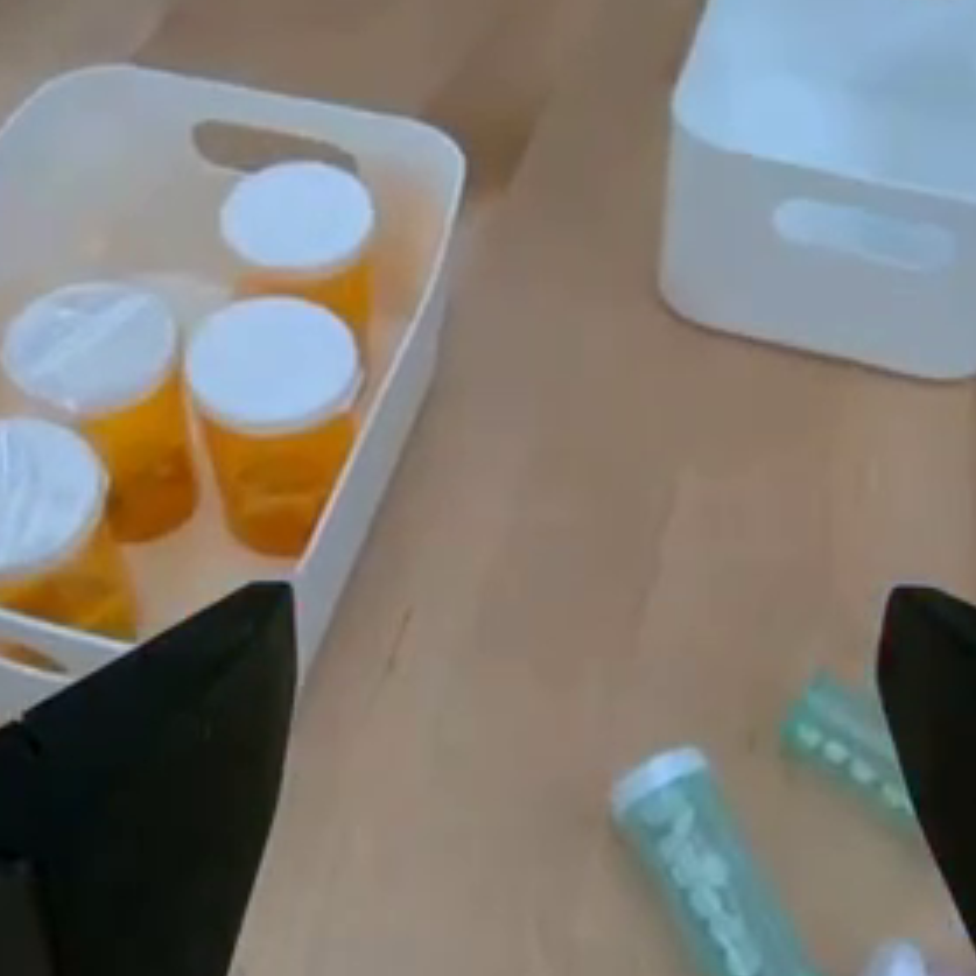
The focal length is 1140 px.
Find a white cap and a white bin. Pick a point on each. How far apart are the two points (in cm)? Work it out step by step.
White cap: at (274, 372), depth ≈ 29.4 cm
White bin: at (872, 218), depth ≈ 37.3 cm
Difference across the image ≈ 19.1 cm
Depth difference = 37.3 − 29.4 = 7.9 cm
Straight-line distance = √(difference across the image² + depth difference²) = √(19.1² + 7.9²) = 20.7 cm
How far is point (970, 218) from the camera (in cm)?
34.7
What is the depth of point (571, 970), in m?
0.268
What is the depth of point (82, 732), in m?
0.075
